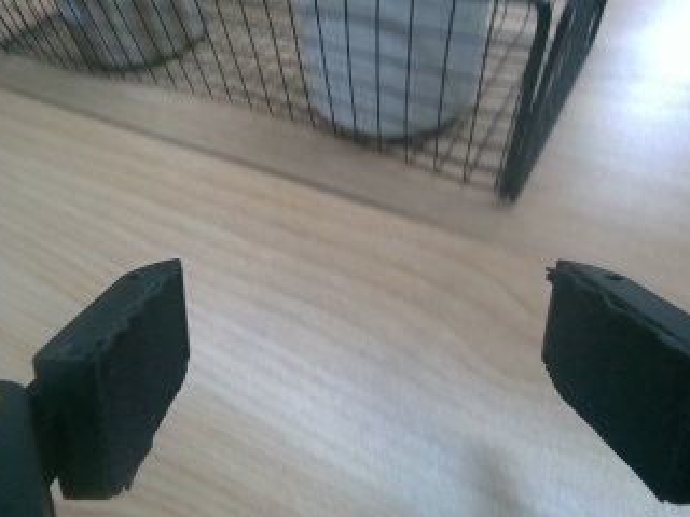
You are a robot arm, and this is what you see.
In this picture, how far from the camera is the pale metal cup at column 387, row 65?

about 19.0 cm

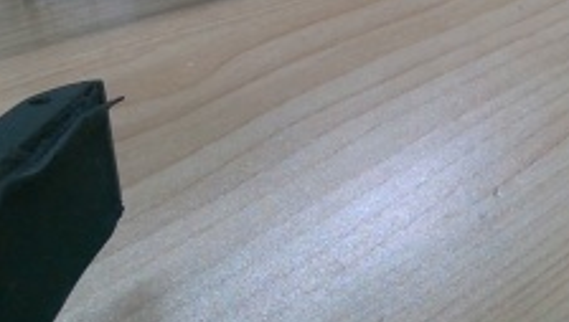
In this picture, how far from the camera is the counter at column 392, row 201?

about 14.4 cm

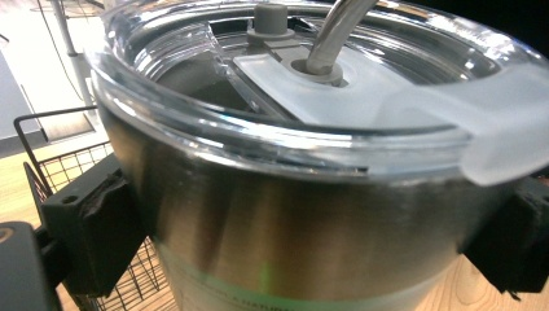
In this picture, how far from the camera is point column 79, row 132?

about 166.6 cm

